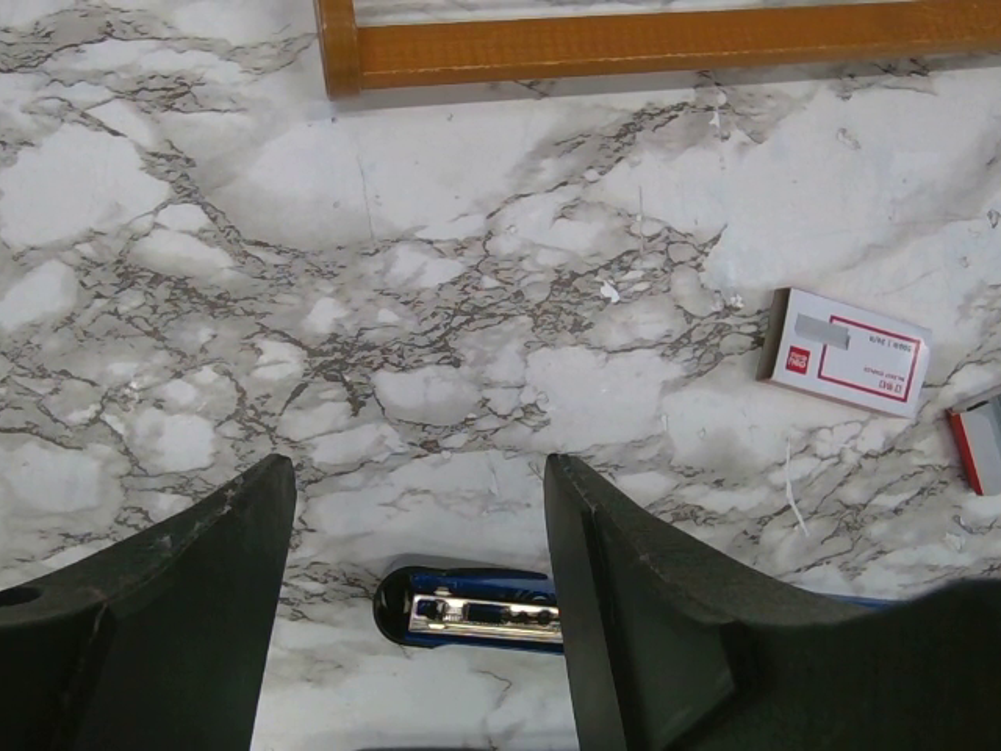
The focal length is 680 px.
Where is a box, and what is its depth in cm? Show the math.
Position in the image: (842, 352)
Endpoints: (832, 400), (856, 309)
Size in pixels = √((856 - 832)² + (400 - 309)²) = 94 px
Actual size ≈ 3.9 cm
Distance from the camera = focal length × actual size / size in pixels = 680 × 3.9 / 94 = 28.2 cm
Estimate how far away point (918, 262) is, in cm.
29.3
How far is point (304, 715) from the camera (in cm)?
25.1
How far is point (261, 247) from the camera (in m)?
0.249
